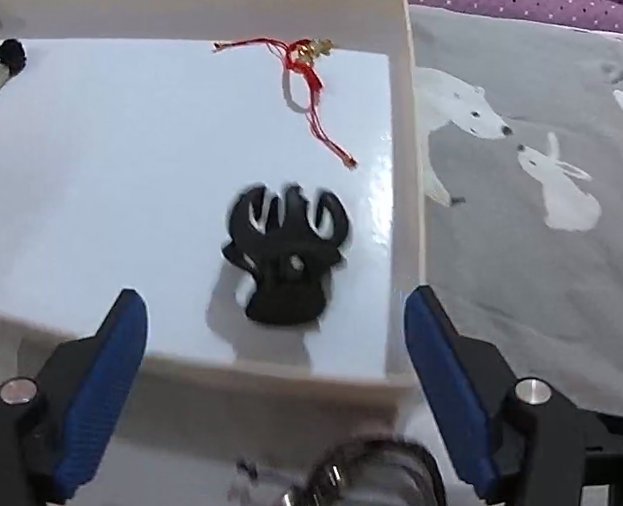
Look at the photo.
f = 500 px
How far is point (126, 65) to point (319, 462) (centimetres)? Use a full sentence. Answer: The estimated distance from point (319, 462) to point (126, 65) is 25.1 cm.
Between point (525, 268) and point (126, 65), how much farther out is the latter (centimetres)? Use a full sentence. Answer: Along the depth axis, point (126, 65) lies beyond point (525, 268) by 6.9 cm.
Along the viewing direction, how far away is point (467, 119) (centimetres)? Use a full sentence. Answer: Point (467, 119) is at a depth of 25.7 cm.
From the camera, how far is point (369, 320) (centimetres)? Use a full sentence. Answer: The estimated depth of point (369, 320) from the camera is 19.8 cm.
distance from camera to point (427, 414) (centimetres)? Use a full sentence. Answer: Point (427, 414) has a depth from the camera of 17.9 cm.
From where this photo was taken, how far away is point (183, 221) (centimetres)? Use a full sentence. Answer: The camera sees point (183, 221) at a depth of 22.0 cm.
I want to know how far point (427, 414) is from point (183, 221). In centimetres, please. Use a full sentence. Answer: A string stretched from point (427, 414) to point (183, 221) would measure 13.4 cm.
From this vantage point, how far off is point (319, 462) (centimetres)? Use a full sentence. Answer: Point (319, 462) appears at a camera distance of 16.8 cm.
